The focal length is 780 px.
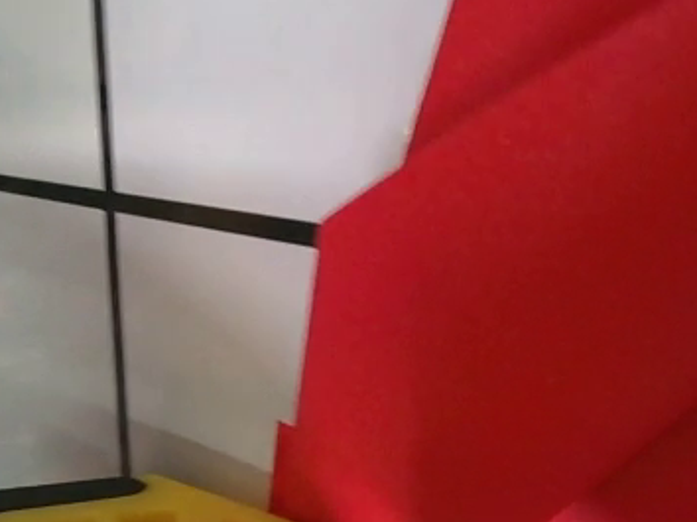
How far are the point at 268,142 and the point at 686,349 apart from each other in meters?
0.070

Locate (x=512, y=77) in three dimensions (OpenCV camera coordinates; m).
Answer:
(0.020, -0.022, 0.093)

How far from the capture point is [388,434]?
0.111 m

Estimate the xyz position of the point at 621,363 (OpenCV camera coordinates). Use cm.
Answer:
(3.1, 1.2, 8.7)

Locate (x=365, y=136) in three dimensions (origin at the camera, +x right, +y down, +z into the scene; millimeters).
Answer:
(2, -18, 112)

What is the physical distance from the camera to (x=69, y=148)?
0.158 metres

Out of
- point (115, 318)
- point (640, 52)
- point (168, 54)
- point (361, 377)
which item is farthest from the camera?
point (115, 318)

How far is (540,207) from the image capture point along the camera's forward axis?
0.295 feet

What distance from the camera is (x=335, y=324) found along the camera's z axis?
117mm

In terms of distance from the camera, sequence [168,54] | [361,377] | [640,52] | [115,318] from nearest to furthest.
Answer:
[640,52]
[361,377]
[168,54]
[115,318]

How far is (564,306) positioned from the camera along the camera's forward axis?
9.0 cm

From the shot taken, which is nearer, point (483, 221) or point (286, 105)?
point (483, 221)

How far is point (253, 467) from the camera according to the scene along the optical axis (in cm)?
14.0

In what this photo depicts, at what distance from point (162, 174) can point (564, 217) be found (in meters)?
0.080

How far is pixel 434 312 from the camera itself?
0.335 feet

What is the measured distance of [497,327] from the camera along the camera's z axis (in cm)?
9.6

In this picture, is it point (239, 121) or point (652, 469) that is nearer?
point (652, 469)

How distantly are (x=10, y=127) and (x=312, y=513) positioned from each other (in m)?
0.107

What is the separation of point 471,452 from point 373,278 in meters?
0.027

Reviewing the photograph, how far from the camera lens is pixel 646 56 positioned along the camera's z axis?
0.080 metres

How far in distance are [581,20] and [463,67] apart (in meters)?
0.017

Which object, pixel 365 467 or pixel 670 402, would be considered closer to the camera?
pixel 670 402

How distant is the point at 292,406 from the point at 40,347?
7.9 centimetres
